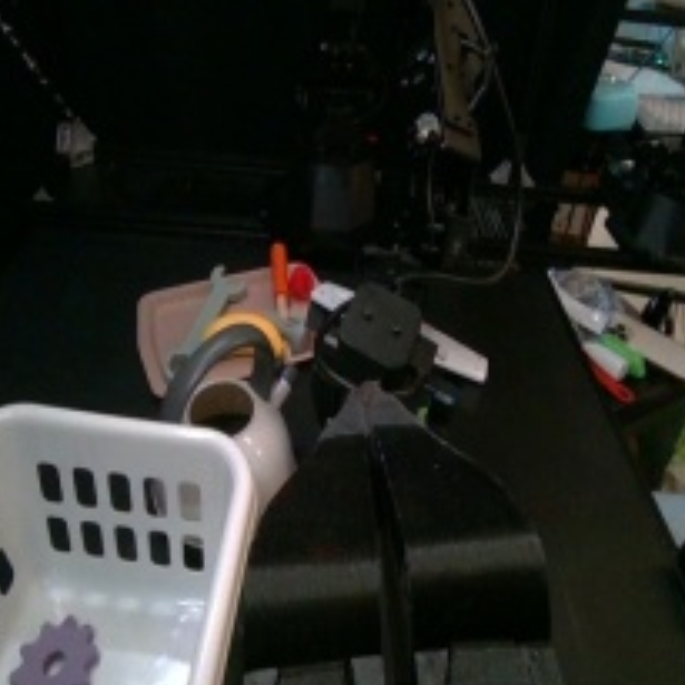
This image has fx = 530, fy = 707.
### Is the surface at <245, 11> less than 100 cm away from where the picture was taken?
yes

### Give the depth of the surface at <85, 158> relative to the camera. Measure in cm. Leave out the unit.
84.1

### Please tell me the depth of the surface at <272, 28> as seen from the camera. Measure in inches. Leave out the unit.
31.1

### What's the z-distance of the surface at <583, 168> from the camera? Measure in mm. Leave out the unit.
931

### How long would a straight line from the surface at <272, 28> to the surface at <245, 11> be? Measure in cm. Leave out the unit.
4.2

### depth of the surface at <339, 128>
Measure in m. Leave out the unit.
0.538

